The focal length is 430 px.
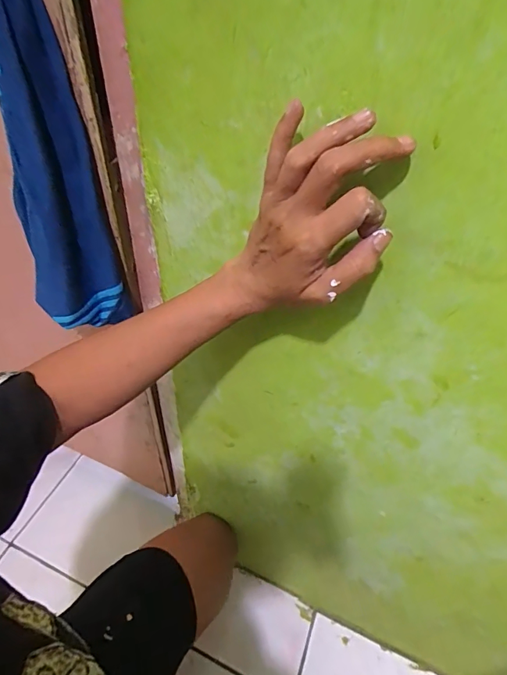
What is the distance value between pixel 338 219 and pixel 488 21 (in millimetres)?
116

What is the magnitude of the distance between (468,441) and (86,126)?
0.44 meters

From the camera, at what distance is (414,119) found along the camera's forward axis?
0.25 m

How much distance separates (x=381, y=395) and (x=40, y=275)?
0.37 meters

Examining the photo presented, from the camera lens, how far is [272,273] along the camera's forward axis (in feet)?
1.01

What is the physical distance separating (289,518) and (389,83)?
591 mm

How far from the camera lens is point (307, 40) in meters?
0.25

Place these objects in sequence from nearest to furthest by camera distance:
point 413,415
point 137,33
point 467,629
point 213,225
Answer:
point 137,33
point 213,225
point 413,415
point 467,629

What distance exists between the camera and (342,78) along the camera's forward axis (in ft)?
0.82

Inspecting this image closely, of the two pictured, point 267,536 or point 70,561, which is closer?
point 267,536

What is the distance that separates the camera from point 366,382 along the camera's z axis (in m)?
0.41

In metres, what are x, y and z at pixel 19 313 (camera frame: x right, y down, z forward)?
(-0.432, -0.044, 0.774)

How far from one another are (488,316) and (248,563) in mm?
727

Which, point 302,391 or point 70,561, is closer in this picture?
point 302,391

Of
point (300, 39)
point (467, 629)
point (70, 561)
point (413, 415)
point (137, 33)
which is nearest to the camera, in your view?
point (300, 39)

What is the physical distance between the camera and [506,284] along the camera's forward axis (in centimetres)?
29.4

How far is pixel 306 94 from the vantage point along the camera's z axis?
26.3 cm

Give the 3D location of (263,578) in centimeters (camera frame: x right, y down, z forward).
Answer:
(1.8, 46.0, 85.1)

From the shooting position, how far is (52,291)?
1.508ft

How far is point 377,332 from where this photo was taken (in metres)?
0.36

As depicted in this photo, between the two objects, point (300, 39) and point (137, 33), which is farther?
point (137, 33)

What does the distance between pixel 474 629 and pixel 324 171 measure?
2.275 ft

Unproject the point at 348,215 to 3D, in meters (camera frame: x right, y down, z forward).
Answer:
(0.055, -0.071, 0.251)
